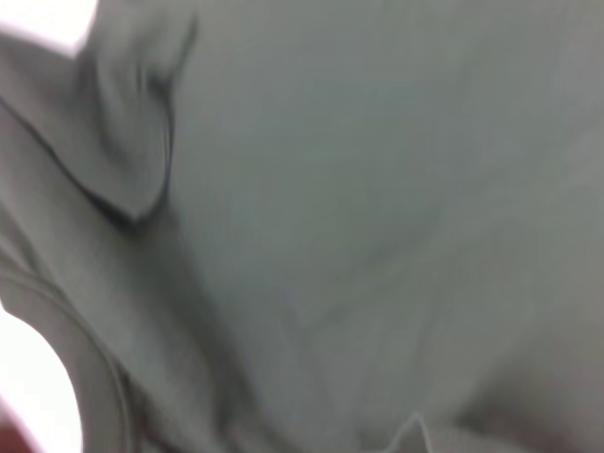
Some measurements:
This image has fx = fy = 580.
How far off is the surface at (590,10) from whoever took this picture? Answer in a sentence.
The surface at (590,10) sits about 28 centimeters away.
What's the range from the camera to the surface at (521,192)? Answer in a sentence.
That's 28 centimeters.
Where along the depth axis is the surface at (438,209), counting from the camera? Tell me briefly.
30 centimeters, roughly.
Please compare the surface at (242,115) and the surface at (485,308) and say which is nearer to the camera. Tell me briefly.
The surface at (485,308).
